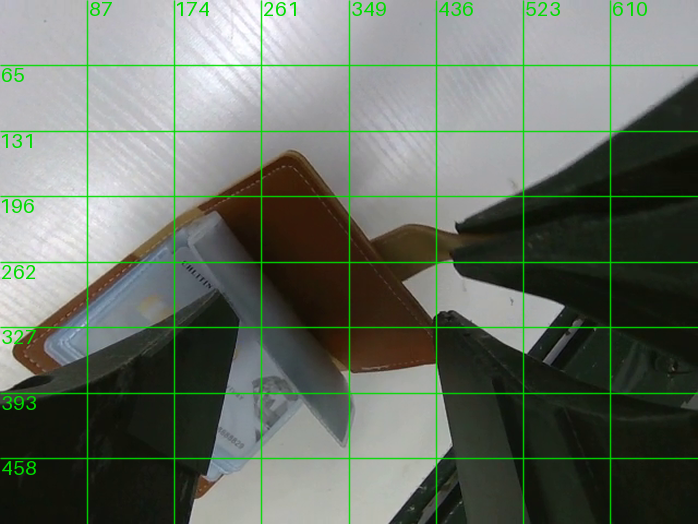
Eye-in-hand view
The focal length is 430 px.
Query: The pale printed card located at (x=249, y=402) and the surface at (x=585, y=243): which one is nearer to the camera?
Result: The surface at (x=585, y=243).
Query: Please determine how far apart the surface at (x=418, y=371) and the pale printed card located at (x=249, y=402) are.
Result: 9.4cm.
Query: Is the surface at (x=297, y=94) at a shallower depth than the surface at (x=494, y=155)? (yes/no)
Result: Yes.
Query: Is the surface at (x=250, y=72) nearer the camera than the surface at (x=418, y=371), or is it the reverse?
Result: The surface at (x=250, y=72).
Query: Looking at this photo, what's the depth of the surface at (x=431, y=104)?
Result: 20.7cm.
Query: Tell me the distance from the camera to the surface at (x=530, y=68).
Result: 22.3cm.
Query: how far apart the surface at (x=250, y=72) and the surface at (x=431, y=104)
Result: 8.7cm.
